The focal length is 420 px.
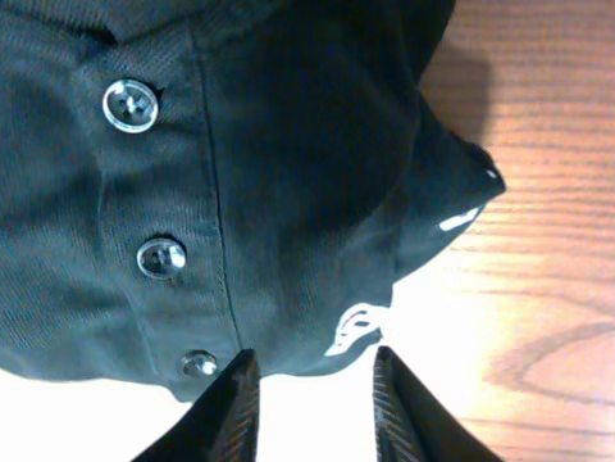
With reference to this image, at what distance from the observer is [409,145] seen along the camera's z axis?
0.109 meters

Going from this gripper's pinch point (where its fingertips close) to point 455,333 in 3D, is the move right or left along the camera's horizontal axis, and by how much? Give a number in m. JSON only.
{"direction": "right", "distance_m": 0.065}

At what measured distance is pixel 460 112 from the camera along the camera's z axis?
142 mm

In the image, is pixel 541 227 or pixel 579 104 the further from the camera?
pixel 541 227

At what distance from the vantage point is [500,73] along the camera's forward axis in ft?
0.446

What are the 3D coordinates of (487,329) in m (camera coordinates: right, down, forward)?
(0.080, 0.044, 0.184)

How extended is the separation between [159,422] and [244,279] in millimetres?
164

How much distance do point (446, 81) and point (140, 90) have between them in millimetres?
98

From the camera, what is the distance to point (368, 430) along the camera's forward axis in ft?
0.715

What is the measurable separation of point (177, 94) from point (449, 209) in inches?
3.09

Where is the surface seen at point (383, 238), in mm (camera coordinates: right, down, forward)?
(21, 2, 116)

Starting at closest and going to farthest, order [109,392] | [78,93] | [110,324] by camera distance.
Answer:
[78,93], [110,324], [109,392]

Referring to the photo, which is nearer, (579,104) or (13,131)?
(13,131)

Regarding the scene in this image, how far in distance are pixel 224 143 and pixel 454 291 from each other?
0.406 feet

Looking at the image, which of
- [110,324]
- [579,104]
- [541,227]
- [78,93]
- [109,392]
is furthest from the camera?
[109,392]

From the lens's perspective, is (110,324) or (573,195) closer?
(110,324)

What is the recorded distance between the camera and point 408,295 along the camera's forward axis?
178 millimetres

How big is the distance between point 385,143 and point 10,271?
0.331ft

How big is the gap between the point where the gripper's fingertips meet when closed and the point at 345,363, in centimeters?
5.4

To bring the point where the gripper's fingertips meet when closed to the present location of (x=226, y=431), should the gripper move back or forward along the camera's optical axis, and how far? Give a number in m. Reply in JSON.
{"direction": "back", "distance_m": 0.032}

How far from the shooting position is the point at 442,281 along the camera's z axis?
0.571 ft

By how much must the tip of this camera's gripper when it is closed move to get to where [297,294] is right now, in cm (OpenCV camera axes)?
(-0.4, -1.8, 1.5)

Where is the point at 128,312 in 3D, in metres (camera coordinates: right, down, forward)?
(-0.049, 0.022, 0.115)

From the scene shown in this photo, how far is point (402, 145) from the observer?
0.107 m

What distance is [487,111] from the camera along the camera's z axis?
14.2 centimetres

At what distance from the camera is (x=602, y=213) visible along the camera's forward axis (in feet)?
0.512
